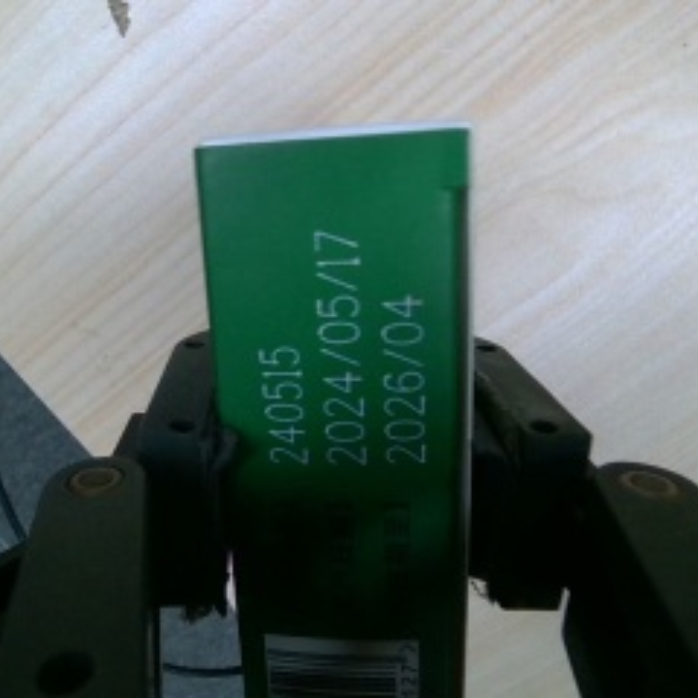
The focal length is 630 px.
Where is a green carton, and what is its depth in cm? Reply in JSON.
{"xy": [333, 205], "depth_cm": 7.0}
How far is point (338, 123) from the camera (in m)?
0.194
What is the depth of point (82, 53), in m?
0.197
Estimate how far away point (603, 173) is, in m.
0.190
